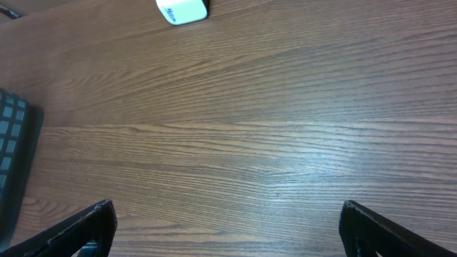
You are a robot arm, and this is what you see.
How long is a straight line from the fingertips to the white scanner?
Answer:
about 43.4 centimetres
